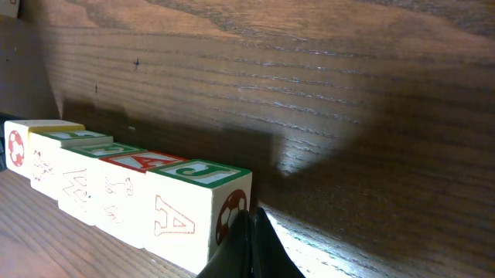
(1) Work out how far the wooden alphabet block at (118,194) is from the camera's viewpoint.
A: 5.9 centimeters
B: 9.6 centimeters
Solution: B
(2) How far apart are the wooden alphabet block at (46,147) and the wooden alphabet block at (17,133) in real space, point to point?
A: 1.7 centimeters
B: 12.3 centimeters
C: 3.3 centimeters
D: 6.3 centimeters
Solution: C
